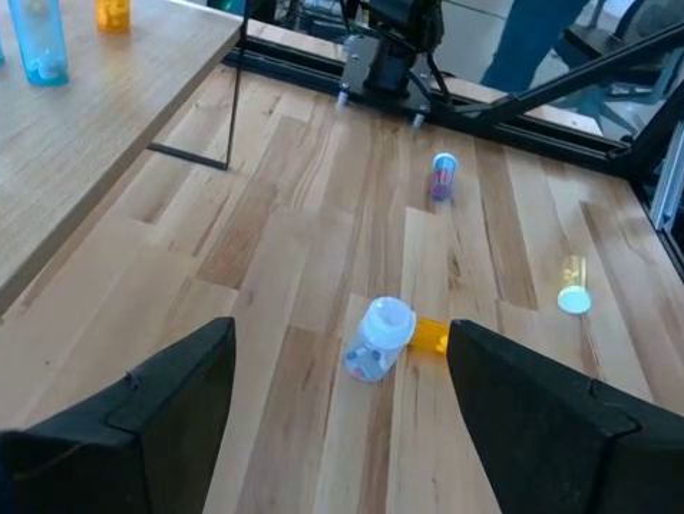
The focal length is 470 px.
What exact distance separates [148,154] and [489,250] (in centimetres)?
36.4

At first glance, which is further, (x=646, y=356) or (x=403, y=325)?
(x=646, y=356)

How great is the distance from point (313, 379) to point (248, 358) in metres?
0.049

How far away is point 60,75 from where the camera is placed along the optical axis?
25.4cm

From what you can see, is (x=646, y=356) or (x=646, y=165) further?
(x=646, y=165)

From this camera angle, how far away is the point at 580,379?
79mm

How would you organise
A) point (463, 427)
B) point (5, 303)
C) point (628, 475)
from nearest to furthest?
point (628, 475), point (5, 303), point (463, 427)

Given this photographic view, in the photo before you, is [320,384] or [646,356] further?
[646,356]

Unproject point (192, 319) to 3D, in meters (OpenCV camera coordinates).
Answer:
(-0.112, 0.047, 0.341)

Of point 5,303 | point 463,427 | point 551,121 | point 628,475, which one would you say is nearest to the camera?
point 628,475

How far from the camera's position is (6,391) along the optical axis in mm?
269

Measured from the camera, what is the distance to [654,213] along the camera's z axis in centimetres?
61.6

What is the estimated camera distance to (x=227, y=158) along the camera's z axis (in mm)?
482

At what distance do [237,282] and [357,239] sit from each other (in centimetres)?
13.0

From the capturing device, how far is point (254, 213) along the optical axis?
1.443 feet

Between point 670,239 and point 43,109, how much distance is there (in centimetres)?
66.5

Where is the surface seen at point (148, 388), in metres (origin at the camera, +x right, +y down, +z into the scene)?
(-0.029, 0.020, 0.067)

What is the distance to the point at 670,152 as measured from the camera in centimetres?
61.6

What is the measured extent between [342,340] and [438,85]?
0.436 metres

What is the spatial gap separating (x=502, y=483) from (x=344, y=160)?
18.94 inches

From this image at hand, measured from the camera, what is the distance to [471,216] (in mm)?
524

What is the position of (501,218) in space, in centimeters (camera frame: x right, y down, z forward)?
(17.7, -4.3, 53.6)

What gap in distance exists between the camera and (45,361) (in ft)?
0.948
